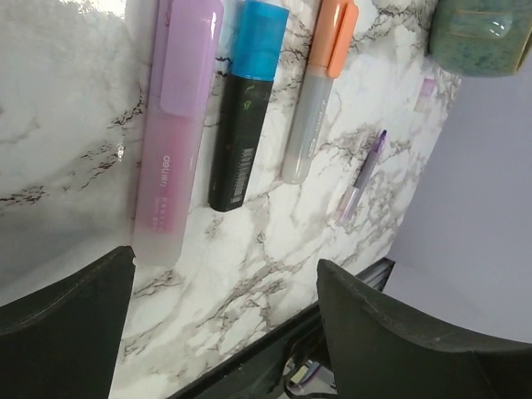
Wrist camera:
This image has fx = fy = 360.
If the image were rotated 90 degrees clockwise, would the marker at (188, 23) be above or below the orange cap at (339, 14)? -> above
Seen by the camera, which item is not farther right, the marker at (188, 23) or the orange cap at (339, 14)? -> the marker
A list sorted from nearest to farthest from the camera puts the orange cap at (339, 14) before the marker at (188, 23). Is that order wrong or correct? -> wrong
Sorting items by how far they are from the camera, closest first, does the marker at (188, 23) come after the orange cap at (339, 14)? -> no
